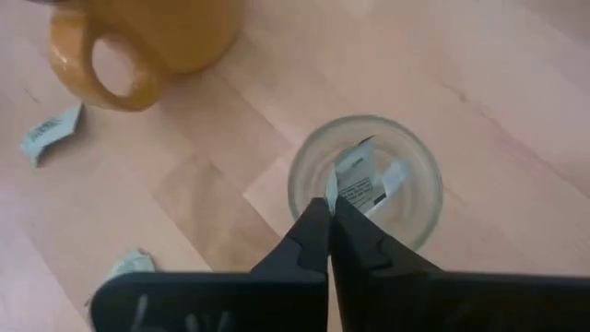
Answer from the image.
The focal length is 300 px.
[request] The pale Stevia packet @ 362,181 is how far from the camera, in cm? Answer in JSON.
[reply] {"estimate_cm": 12.5}
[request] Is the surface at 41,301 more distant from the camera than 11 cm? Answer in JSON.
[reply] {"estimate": true}
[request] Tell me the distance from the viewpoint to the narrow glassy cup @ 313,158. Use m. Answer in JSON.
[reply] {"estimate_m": 0.150}
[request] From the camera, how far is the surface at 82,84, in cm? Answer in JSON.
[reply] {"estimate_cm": 15.2}
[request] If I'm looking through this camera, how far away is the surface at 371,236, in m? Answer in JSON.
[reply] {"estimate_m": 0.073}
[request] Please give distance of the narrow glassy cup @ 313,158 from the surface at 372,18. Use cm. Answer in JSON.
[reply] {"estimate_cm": 11.6}
